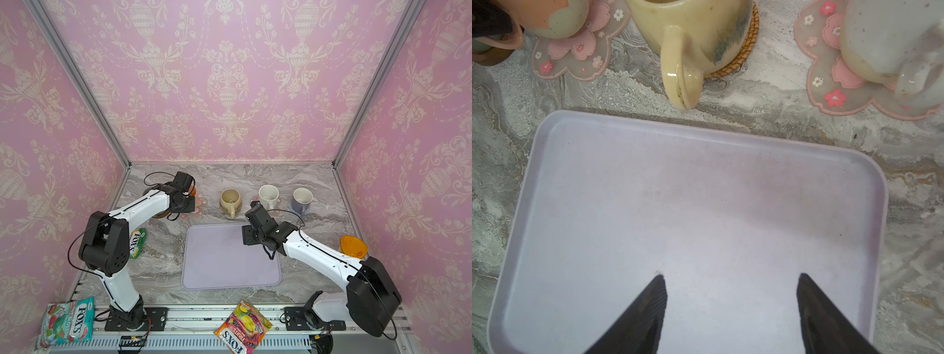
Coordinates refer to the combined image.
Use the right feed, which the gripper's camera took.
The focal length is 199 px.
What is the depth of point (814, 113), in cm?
19.8
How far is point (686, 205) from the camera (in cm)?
20.8
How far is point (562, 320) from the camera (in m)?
0.22
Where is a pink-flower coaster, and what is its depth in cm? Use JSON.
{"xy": [576, 52], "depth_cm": 25.9}
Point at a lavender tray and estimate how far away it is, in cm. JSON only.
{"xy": [690, 199], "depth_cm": 20.8}
